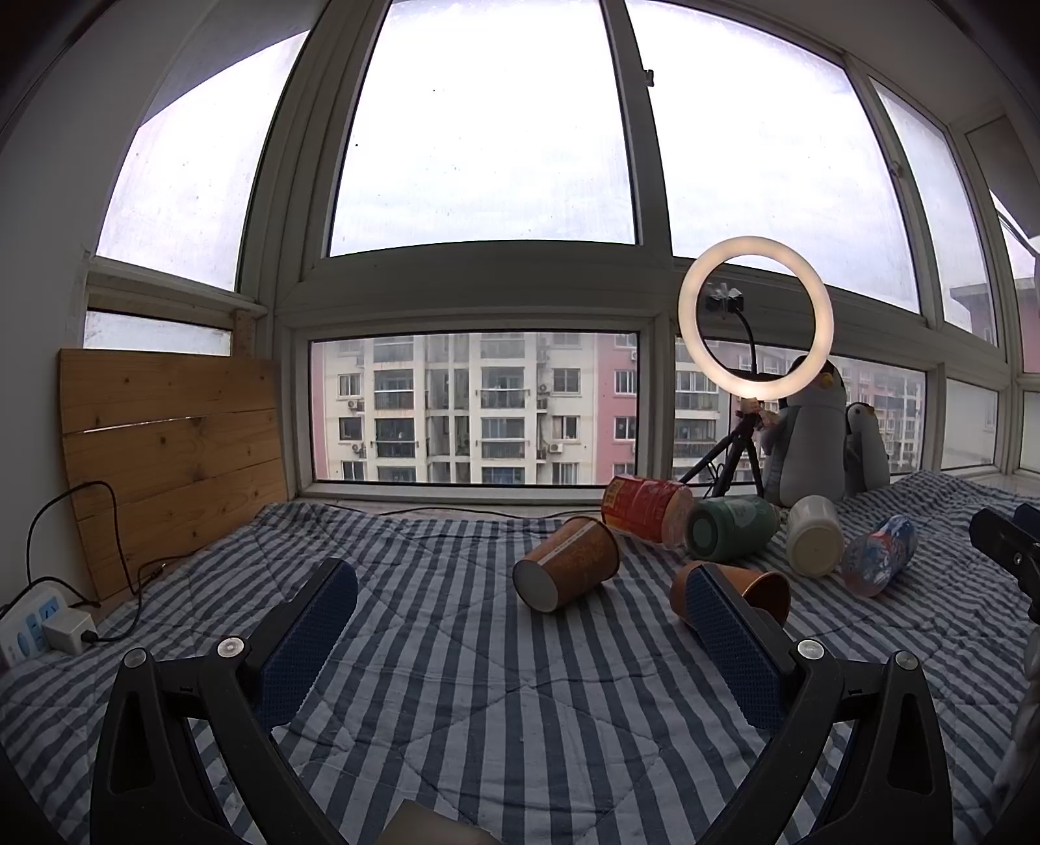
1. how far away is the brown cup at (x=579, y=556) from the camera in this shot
13 in.
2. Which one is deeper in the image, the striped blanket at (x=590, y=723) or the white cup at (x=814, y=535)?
The white cup.
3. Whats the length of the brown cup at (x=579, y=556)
4 in.
